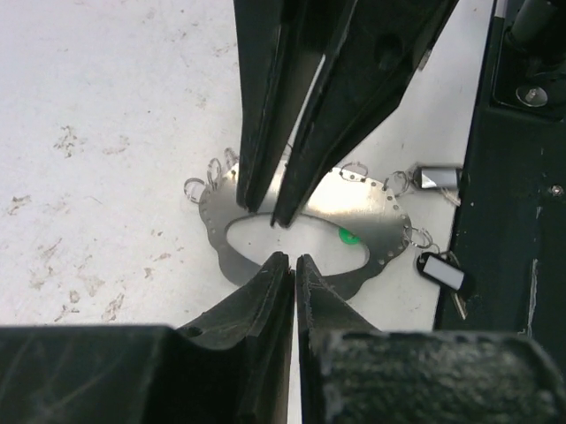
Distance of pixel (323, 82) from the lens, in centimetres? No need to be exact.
12
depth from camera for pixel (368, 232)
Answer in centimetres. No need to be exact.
31
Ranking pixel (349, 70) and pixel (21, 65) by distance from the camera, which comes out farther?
pixel (21, 65)
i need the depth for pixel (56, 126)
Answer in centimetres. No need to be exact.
37
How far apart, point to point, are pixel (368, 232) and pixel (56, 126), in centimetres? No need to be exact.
31
